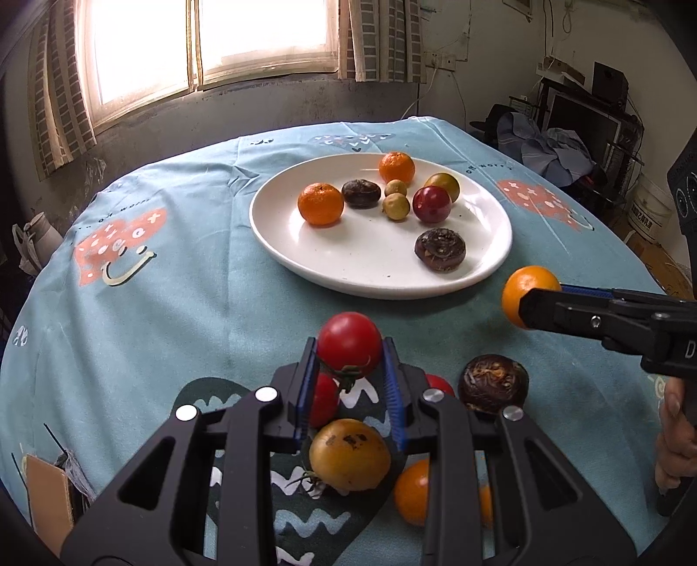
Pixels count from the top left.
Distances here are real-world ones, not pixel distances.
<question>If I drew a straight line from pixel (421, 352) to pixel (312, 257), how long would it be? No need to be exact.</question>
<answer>115 millimetres.</answer>
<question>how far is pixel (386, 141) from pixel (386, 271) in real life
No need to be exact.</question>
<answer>311 millimetres.</answer>
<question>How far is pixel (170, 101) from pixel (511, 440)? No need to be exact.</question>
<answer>1159 millimetres.</answer>
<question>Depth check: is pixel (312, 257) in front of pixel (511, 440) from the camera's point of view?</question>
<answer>Nope.</answer>
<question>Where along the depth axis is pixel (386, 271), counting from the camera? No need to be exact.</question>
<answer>212 millimetres.</answer>
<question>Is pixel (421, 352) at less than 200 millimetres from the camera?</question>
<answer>Yep.</answer>
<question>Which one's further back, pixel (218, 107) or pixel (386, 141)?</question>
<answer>Pixel (218, 107).</answer>
